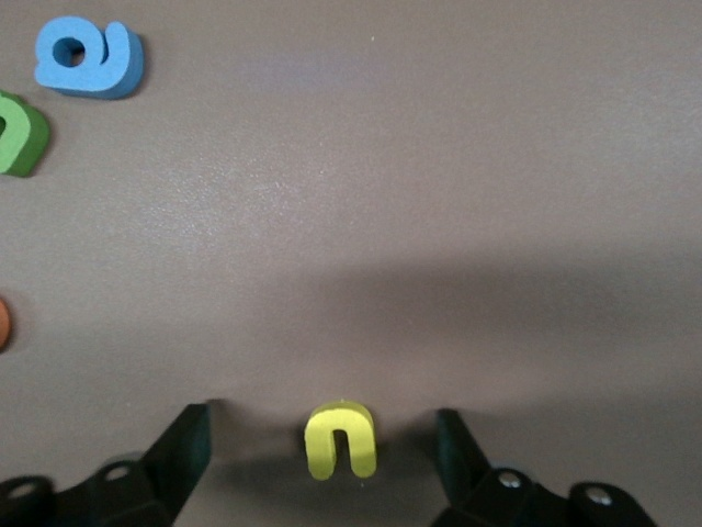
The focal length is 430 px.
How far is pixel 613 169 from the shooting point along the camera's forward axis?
13.7 cm

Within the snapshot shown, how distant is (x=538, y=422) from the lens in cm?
14.3

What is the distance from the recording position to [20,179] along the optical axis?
153 millimetres

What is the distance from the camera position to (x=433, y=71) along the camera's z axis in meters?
0.140

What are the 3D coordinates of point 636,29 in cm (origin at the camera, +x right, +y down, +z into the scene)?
(9.1, -7.6, 13.5)

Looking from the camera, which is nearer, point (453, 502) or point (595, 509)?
point (595, 509)

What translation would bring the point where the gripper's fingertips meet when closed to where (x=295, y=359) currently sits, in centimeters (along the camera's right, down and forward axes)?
(-1.0, -2.7, -1.5)

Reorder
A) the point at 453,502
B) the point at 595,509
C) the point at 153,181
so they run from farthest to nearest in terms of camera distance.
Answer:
the point at 153,181
the point at 453,502
the point at 595,509

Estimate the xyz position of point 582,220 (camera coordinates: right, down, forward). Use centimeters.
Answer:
(7.5, -1.5, 13.9)

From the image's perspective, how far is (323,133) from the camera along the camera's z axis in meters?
0.144

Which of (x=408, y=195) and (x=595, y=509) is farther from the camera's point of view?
(x=408, y=195)

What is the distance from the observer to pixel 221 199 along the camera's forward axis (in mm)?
148

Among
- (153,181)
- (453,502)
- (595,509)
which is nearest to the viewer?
(595,509)

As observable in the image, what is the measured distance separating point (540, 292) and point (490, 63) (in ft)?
0.254

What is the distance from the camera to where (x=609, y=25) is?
13.5 cm

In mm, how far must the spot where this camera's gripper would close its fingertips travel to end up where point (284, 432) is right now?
19

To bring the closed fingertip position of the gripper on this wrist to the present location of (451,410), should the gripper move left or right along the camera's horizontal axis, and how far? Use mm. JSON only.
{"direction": "right", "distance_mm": 44}

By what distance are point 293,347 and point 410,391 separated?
0.043 m

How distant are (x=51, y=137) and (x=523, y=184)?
0.167 m

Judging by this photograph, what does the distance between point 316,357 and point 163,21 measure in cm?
12.8

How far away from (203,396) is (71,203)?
0.084m

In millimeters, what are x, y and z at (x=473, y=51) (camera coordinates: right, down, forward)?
(39, -71, 139)

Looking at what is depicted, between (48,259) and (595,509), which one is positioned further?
(48,259)

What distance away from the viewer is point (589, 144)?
0.138m

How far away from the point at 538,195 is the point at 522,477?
0.085 metres

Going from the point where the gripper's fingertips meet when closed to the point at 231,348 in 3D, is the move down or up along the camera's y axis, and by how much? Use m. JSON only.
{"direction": "up", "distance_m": 0.030}

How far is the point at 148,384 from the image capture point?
0.153 metres
